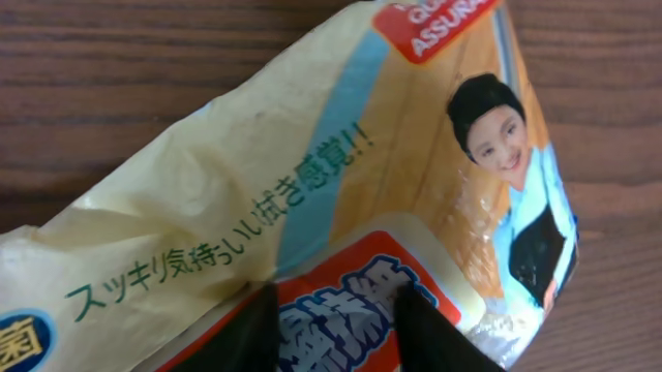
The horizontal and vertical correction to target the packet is one centimetre right and four centimetres up.
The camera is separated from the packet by nine centimetres.
